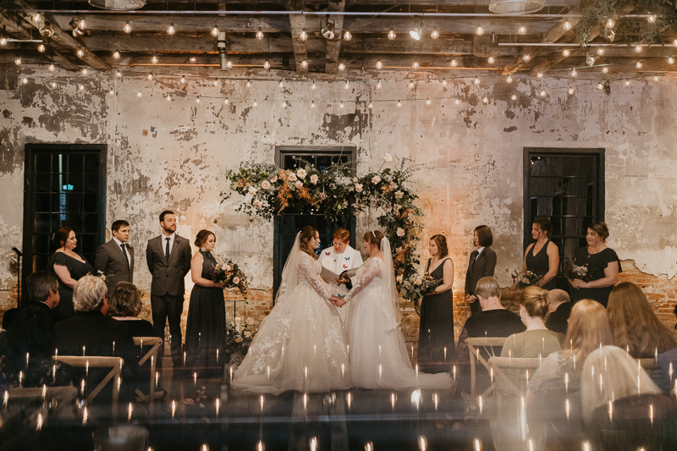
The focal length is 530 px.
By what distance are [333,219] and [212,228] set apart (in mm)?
1974

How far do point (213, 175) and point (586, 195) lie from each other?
572 centimetres

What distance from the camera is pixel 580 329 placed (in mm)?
3207

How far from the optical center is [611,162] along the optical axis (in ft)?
26.6

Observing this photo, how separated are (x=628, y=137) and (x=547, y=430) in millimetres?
5946

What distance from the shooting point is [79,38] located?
6.64m

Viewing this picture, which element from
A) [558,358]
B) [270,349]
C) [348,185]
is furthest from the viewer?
[348,185]

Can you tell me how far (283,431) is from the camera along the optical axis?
12.9 feet

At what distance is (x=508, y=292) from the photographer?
8.05 m

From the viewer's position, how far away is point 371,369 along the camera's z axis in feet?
17.5

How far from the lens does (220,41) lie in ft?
22.0

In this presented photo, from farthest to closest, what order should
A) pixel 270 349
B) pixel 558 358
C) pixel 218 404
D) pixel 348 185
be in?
pixel 348 185 > pixel 270 349 > pixel 218 404 > pixel 558 358

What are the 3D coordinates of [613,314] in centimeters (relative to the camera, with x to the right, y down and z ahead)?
(188, 61, 363)

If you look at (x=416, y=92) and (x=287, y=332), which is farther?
(x=416, y=92)

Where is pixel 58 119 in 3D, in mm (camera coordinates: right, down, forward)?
(-4118, -1557, 7828)

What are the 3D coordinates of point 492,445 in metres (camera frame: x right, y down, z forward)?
(1.05, 1.50, 3.63)

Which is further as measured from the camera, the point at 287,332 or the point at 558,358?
the point at 287,332

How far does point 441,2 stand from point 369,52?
1496mm

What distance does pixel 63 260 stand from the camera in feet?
20.5

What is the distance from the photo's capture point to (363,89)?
316 inches

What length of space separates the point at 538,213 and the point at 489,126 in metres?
1.56

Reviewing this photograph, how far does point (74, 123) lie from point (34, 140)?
63 centimetres
